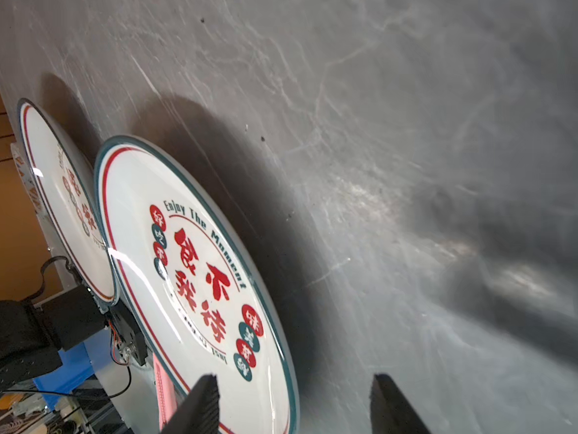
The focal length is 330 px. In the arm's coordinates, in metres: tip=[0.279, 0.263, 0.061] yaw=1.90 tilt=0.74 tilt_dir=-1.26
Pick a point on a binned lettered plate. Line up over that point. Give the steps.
Binned lettered plate: at (191, 286)
Where the gripper would land: (373, 302)
Offset right in the picture ~ -0.127 m
Offset up in the picture ~ -0.059 m (measured parallel to the ground, though from here the point appears above the landing spot)
Picture right, in the arm's axes = (cos(yaw), sin(yaw)) = (cos(1.90), sin(1.90)) = (-0.323, 0.946)
Picture up, in the arm's axes = (-sin(yaw), cos(yaw)) = (-0.946, -0.323)
Move = offset right * picture right + offset up * picture up = -0.127 * (-0.323, 0.946) + (-0.059) * (-0.946, -0.323) = (0.097, -0.101) m
Target = tip + move = (0.279, 0.263) + (0.097, -0.101) = (0.376, 0.162) m
Length of the move = sqrt(0.097**2 + (-0.101)**2) = 0.140 m
Lined up already (within 0.02 m)? 0.140 >= 0.02, so no
